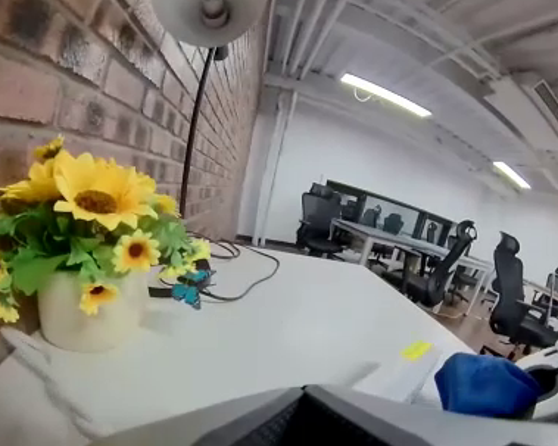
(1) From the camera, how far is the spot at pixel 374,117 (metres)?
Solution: Somewhere near 3.250 m.
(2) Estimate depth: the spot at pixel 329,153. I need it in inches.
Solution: I'd estimate 147.1 in.
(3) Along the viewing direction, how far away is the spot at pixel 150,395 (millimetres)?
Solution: I'd estimate 128 mm.
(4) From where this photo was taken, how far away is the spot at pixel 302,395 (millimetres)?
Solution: Estimated at 80 mm.
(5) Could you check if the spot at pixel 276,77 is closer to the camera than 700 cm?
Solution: yes
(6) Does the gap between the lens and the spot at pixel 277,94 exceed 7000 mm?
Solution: no
